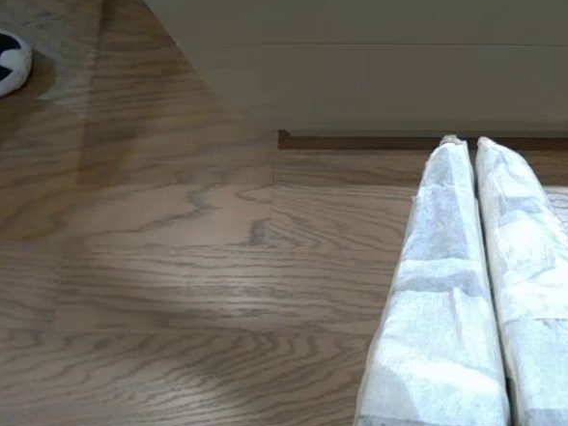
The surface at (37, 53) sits 44in from the camera.
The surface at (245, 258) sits 38in from the camera.
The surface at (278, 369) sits 36in from the camera.
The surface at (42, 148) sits 42in from the camera.
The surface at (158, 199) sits 40in from the camera.
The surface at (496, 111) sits 31in from the camera.
